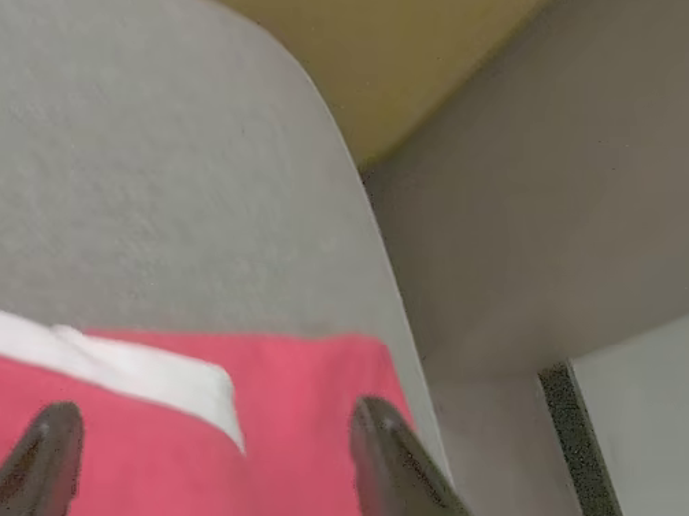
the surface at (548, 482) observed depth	0.806 meters
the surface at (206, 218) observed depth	0.269 meters
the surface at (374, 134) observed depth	0.581 meters
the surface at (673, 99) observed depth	0.489 meters
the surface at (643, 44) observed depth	0.502 meters
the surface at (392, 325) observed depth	0.302 meters
